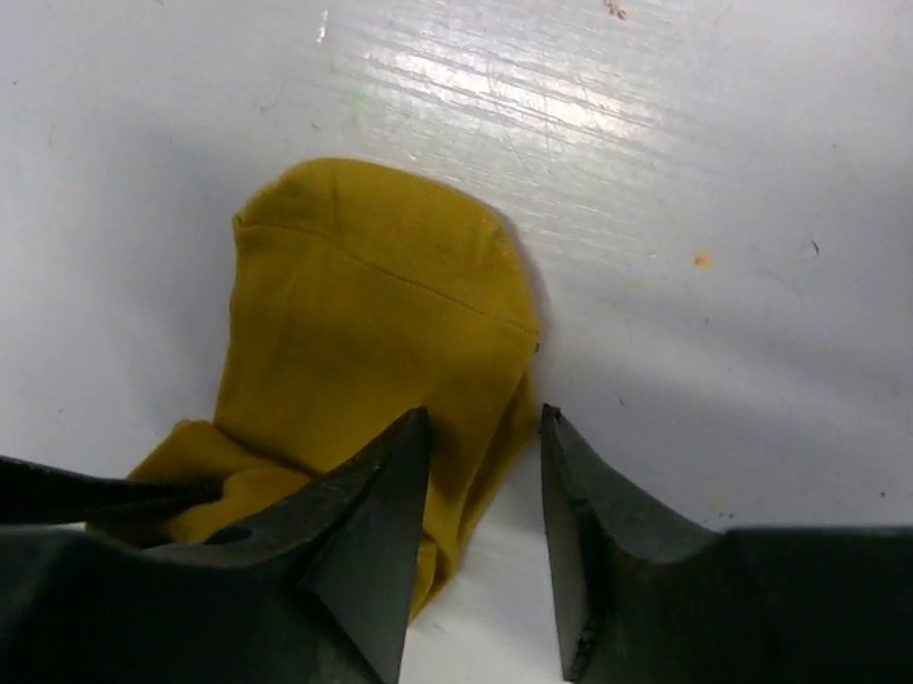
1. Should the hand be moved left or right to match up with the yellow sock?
left
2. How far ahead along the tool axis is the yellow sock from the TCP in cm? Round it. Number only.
2
